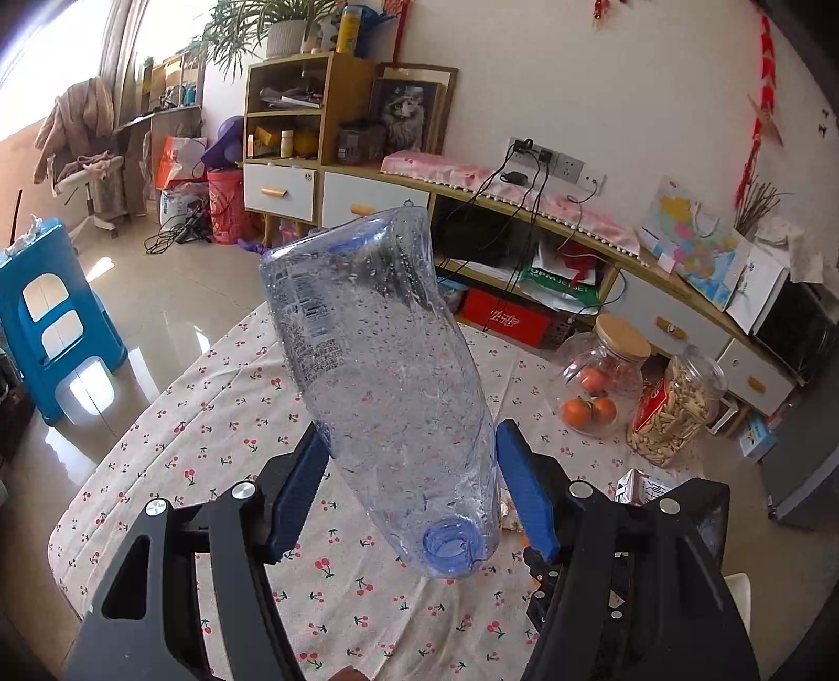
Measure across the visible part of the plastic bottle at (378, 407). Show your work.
Actual span ≈ 5.8 cm
Edge pixels: (319, 427), (478, 376)
Apparent span = √((478 − 319)² + (427 − 376)²) = 167 px
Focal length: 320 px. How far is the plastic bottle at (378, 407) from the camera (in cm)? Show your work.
Depth = focal length × actual span ÷ apparent span = 320 × 5.8 ÷ 167 = 11.1 cm
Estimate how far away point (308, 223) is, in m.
1.040
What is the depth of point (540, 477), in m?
0.079
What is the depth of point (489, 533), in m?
0.101
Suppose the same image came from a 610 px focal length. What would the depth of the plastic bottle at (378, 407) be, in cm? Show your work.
Depth = focal length × actual span ÷ apparent span = 610 × 5.8 ÷ 167 = 21.2 cm
